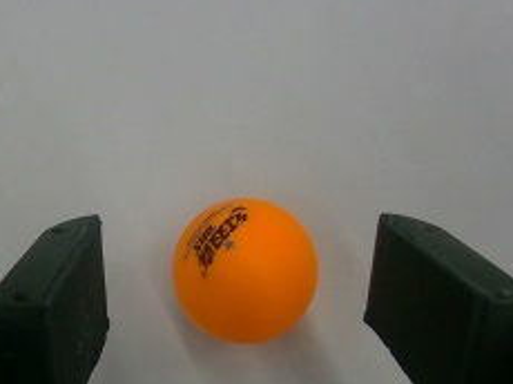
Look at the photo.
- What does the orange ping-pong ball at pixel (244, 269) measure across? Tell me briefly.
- 3.9 cm
